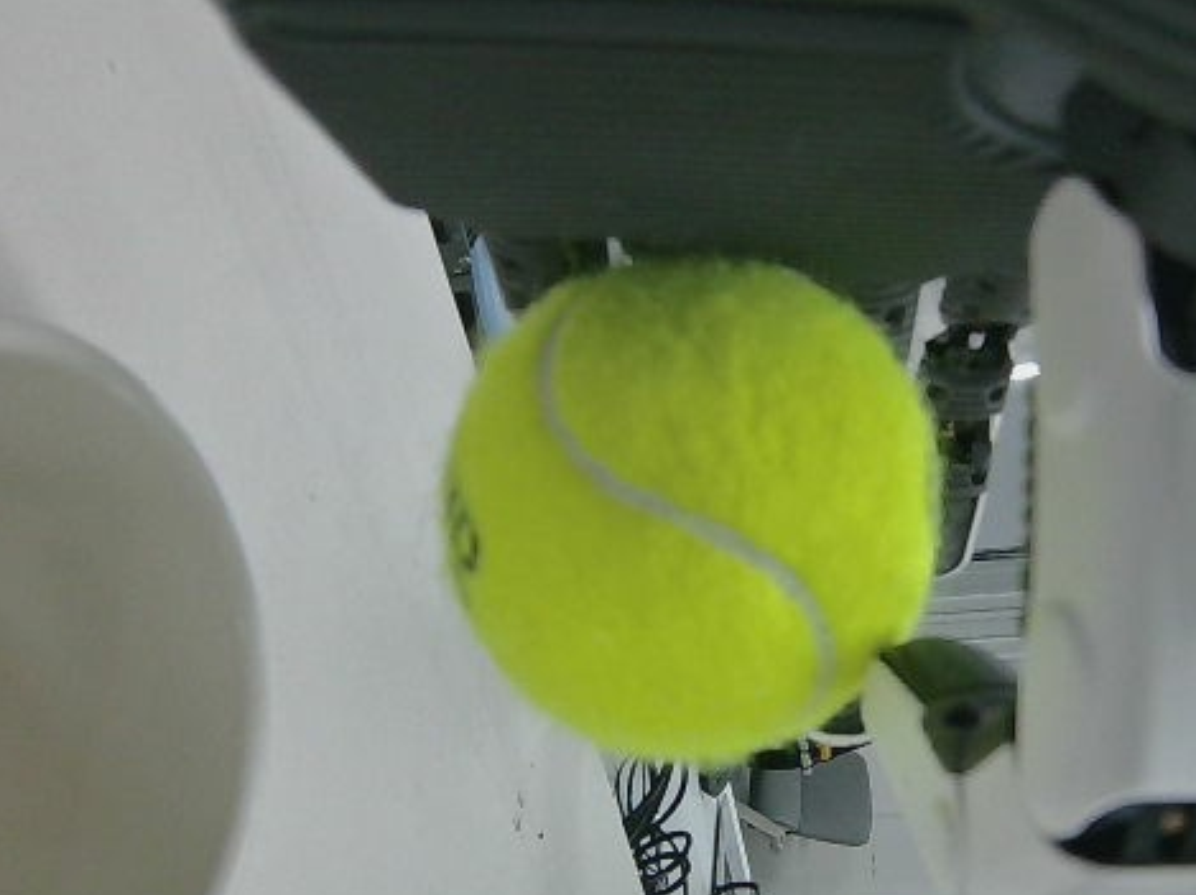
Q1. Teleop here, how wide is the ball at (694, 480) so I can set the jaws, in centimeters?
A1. Approximately 4.8 centimeters

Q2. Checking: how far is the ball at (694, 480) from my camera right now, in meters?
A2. Approximately 0.103 meters

